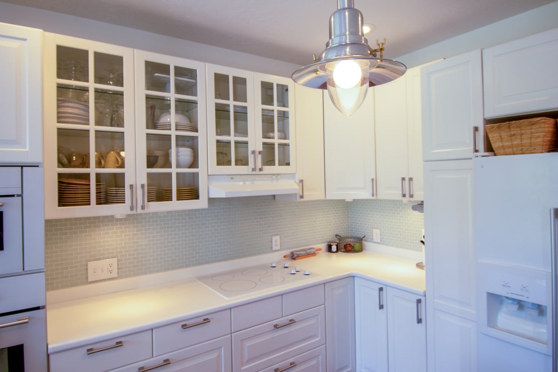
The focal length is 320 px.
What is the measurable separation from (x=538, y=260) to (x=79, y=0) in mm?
2573

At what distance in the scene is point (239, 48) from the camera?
2.45 meters

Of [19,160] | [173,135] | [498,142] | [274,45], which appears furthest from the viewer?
[274,45]

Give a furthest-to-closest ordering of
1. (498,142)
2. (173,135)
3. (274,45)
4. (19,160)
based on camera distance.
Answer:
(274,45) → (173,135) → (498,142) → (19,160)

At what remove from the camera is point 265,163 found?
231 cm

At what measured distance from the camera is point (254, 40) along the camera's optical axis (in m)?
2.29

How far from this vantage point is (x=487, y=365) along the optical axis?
1532mm

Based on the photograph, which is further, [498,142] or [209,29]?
[209,29]

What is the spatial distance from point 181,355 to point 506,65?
2191mm

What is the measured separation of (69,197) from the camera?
1649 mm

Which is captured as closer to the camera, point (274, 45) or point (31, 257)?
point (31, 257)

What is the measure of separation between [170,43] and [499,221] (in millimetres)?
2243

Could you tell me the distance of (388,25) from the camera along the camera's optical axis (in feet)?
6.91

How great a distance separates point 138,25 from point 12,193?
130 cm

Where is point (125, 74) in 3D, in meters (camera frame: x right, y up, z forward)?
(-0.86, 0.63, 1.80)

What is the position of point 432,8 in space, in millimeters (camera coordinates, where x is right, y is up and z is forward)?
(903, 1045, 1892)

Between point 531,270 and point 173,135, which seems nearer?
point 531,270

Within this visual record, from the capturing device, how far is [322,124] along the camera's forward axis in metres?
2.65

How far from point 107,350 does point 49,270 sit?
0.68 metres

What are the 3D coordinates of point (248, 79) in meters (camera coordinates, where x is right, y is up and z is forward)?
(-0.21, 0.74, 2.24)

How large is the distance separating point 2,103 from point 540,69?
2310 mm

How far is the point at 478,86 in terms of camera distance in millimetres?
1667

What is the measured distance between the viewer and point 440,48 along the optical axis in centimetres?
243
